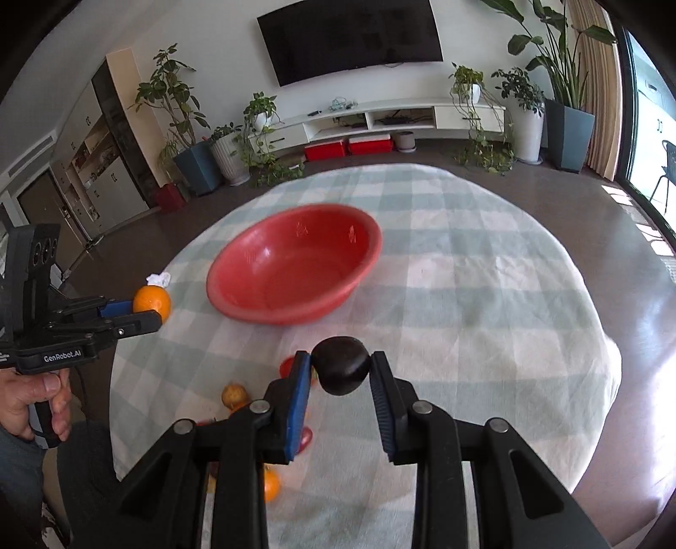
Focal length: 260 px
If this shot were printed on clear film and looked at from the back, would the brownish fruit at (235,395) appear on the left or right of the dark plum?
Right

If the rule is 'grab the brownish fruit at (235,395) unless it is closer to the camera than the dark plum', should the brownish fruit at (235,395) be grabbed?
Yes

To slide the brownish fruit at (235,395) toward the centre of the photo, which side of it should you push on, left or right?
Left

